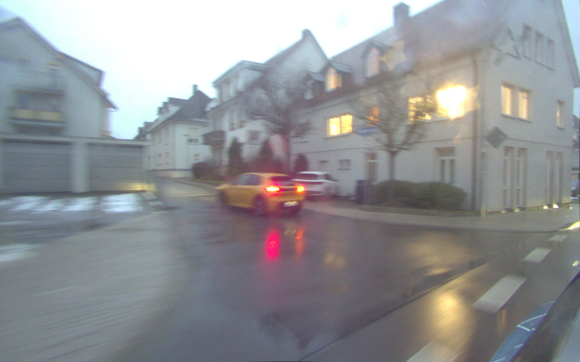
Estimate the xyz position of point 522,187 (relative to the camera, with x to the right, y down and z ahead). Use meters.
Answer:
(11.03, 0.43, 14.01)

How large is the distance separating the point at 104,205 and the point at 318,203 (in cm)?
849

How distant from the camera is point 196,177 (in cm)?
3041

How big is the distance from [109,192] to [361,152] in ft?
44.9

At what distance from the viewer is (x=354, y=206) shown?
12636 millimetres

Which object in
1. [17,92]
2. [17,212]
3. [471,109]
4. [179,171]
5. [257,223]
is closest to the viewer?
[257,223]

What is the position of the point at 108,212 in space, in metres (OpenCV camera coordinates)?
(-5.74, 1.10, 9.71)

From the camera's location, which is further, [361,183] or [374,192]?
[361,183]

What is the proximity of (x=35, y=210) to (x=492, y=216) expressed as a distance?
16331mm

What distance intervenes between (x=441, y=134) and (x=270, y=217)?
917 centimetres

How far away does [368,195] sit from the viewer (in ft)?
49.3

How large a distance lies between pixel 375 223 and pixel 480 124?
6.96 metres

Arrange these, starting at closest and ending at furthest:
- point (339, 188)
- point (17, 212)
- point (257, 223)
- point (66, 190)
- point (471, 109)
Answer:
point (257, 223) < point (17, 212) < point (471, 109) < point (66, 190) < point (339, 188)

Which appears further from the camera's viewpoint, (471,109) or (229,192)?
(471,109)

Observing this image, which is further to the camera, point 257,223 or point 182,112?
point 182,112

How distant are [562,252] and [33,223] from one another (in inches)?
902

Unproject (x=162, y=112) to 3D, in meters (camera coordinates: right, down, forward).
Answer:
(-18.57, -9.44, 45.07)

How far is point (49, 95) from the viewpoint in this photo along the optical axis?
1029 inches

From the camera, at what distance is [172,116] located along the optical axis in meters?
37.6

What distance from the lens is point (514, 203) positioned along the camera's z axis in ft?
43.5

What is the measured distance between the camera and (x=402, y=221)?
9643mm

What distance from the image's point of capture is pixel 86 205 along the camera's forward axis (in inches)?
421

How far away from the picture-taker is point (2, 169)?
41.5 ft
